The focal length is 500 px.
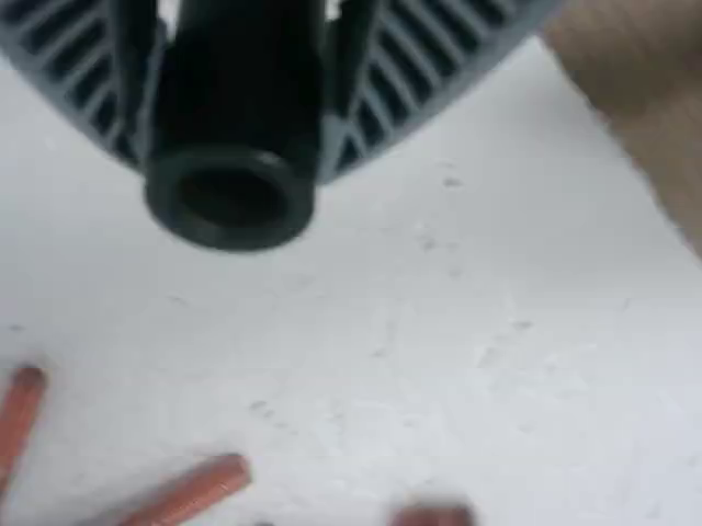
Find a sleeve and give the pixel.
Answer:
(230, 203)

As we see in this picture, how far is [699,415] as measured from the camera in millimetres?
207
